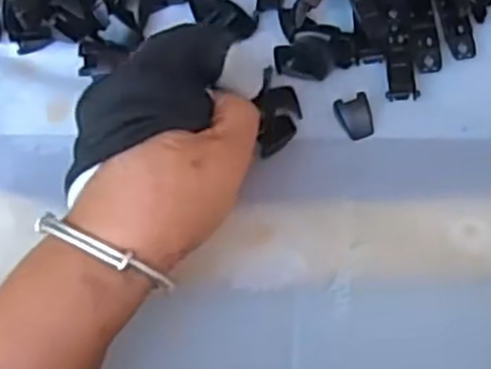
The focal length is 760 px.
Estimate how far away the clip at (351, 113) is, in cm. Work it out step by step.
Opposite edges: (348, 99), (362, 140)
Real size ≈ 2.3 cm
Size in the image = sqrt((362 - 348)^2 + (140 - 99)^2) = 43 px
Depth = focal length * real size / size in the image = 760 * 2.3 / 43 = 40.7 cm
